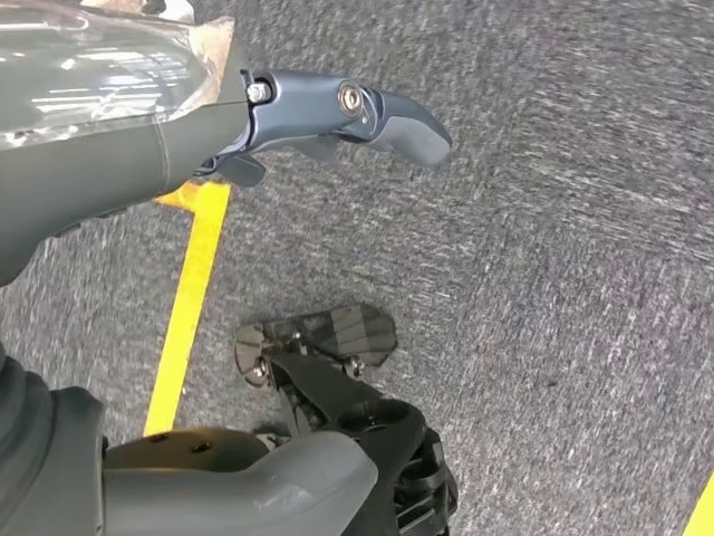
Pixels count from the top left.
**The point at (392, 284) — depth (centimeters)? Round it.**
I'd estimate 79 cm.

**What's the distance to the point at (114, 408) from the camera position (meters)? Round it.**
0.87 m from the camera.

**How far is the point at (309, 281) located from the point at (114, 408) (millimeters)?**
About 447 mm, straight-line.

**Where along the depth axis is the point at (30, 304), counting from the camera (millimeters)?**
Its depth is about 835 mm.

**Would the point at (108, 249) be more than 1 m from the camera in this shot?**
No.

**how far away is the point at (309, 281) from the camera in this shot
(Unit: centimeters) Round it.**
Roughly 80 cm from the viewpoint.

